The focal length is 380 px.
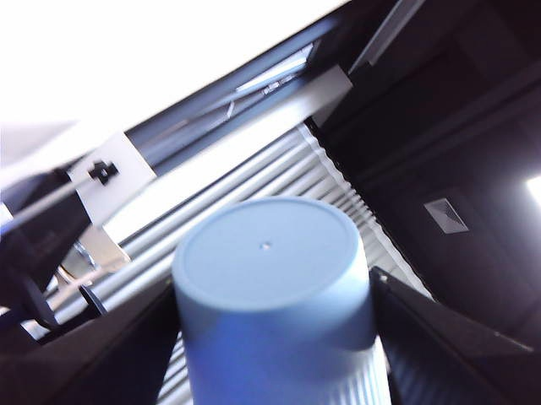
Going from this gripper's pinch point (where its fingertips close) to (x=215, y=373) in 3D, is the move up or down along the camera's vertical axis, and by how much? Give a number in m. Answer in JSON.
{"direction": "down", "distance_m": 0.020}

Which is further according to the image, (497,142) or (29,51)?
(497,142)

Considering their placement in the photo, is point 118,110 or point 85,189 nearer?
point 85,189

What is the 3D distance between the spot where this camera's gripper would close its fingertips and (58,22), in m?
0.885

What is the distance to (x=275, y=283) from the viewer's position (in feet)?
0.336

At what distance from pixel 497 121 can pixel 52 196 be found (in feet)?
8.731

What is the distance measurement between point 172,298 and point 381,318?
67 millimetres

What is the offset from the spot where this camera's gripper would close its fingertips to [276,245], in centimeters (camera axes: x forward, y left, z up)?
(-1.8, 0.0, 1.4)

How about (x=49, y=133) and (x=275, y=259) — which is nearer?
(x=275, y=259)

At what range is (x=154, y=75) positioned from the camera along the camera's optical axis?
1.230 meters

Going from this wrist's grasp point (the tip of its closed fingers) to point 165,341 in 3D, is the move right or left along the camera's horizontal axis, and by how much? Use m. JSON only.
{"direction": "left", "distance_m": 0.034}

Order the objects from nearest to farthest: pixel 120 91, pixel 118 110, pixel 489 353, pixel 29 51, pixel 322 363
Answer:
pixel 489 353 → pixel 322 363 → pixel 29 51 → pixel 120 91 → pixel 118 110

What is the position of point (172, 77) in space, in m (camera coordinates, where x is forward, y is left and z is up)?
(1.324, 0.360, 0.434)

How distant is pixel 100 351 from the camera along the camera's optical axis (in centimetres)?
8.4

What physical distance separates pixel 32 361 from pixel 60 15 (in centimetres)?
90.2

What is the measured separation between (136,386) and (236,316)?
1.32 inches

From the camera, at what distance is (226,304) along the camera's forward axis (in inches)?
3.87

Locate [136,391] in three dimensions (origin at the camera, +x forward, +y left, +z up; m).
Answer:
(0.102, 0.037, -0.050)

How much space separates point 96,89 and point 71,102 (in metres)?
0.077

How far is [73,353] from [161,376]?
0.130 feet

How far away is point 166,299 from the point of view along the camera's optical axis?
115mm

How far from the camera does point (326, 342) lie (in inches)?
4.00

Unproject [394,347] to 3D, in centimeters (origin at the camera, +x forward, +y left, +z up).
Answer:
(11.9, -3.6, -4.5)

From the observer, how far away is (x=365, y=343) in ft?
0.366

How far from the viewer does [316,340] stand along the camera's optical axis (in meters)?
0.100

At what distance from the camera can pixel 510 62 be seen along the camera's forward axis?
7.962 feet

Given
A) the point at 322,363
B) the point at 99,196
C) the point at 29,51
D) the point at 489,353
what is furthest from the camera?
the point at 99,196
